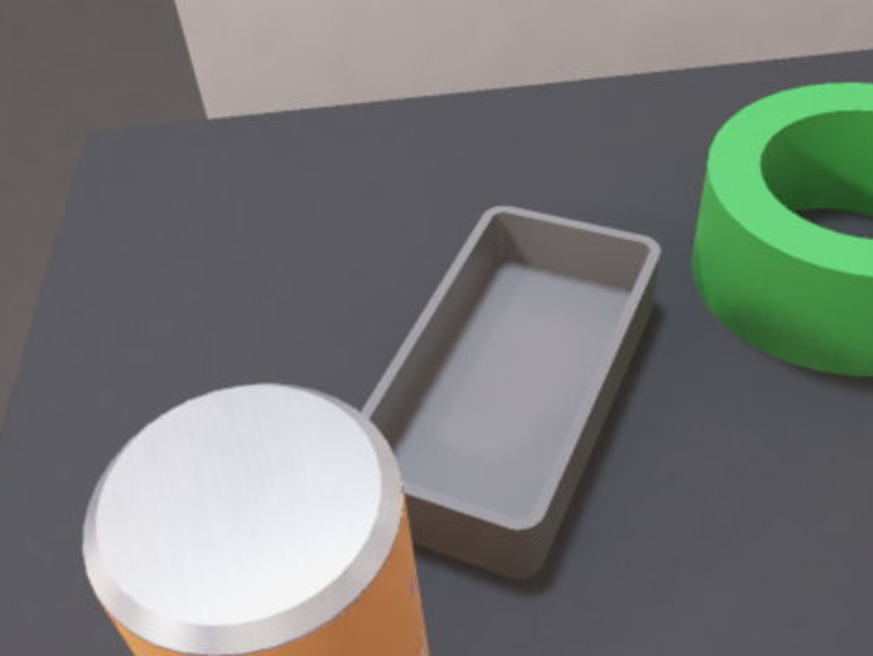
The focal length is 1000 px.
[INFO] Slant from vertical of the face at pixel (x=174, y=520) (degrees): 90
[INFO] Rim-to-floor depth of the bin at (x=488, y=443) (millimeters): 25
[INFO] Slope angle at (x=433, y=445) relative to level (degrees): 0
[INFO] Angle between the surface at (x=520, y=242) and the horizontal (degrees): 90
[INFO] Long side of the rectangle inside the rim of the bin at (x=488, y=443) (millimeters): 133
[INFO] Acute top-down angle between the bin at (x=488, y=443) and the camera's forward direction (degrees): 28
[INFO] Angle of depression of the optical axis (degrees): 46
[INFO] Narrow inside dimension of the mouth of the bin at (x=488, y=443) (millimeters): 63
